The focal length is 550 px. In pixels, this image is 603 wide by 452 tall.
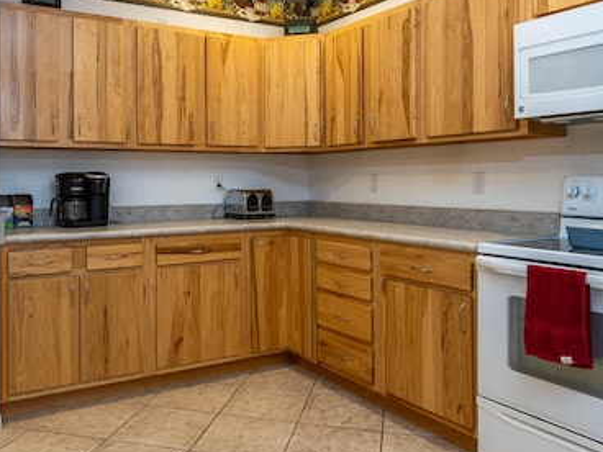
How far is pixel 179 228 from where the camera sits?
3204 millimetres

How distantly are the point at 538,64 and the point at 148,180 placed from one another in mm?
2433

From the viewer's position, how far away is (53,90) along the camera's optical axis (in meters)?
2.94

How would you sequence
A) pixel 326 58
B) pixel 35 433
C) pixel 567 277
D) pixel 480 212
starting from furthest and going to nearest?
pixel 326 58
pixel 480 212
pixel 35 433
pixel 567 277

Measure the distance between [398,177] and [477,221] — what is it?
652mm

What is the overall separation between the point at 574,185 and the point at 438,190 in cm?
85

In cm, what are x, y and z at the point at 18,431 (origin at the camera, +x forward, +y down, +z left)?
(263, 99, 137)

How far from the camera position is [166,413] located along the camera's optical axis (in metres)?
2.91

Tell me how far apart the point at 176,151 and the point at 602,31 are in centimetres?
243

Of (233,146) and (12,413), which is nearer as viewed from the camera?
(12,413)

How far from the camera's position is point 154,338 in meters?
3.16

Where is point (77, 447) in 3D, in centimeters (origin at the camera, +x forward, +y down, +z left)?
(250, 100, 102)

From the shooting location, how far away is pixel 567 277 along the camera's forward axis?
79.7 inches

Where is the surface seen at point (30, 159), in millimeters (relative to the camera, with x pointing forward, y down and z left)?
(3187, -402, 1650)

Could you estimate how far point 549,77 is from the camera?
2.34 metres

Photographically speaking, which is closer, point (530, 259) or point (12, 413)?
point (530, 259)

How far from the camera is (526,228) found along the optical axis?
289 centimetres

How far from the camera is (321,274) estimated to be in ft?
11.1

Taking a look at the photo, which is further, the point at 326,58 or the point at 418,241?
the point at 326,58

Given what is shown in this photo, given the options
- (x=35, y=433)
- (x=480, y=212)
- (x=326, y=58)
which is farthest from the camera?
(x=326, y=58)

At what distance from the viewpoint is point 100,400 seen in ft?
10.00

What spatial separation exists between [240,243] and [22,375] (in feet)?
4.61

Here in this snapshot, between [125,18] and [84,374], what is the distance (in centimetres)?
219
